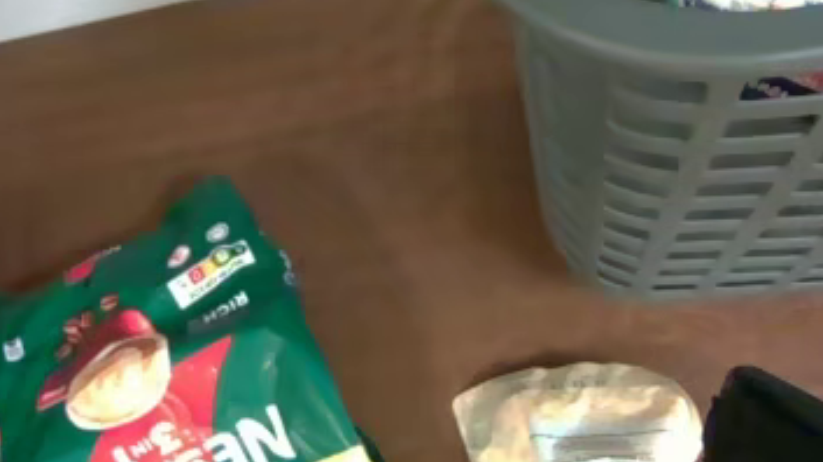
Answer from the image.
Swinging the camera right or left: which one points it more at the beige packet at <584, 428>?

right

Which horizontal direction in the image must a gripper holding the green packet at <159, 449> go to deliver it to the beige packet at <584, 428>, left or right?

right

Would taping a card over the right half of the image leave the green packet at <159, 449> mostly uncovered?

yes

